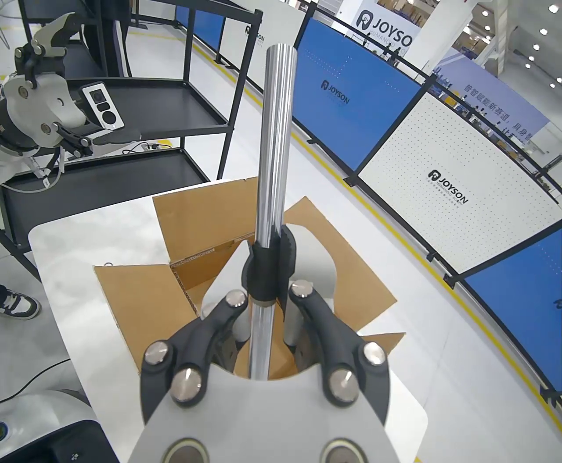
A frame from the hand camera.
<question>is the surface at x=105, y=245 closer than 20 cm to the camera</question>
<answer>No</answer>
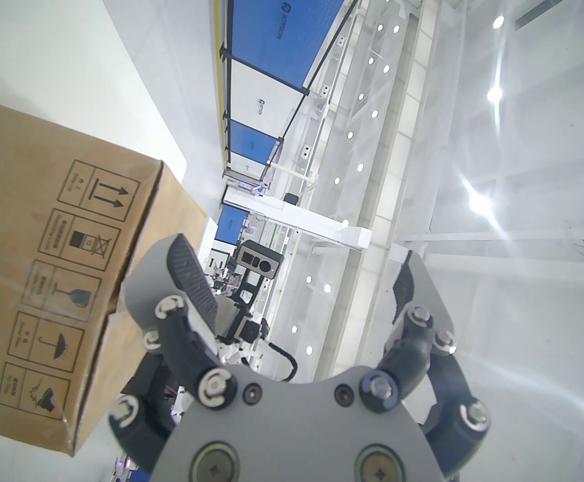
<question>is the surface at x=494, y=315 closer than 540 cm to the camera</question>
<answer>Yes</answer>
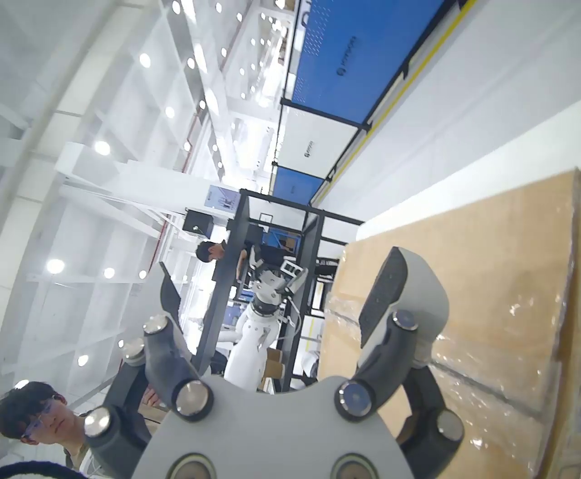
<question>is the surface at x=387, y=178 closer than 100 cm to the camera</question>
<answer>No</answer>
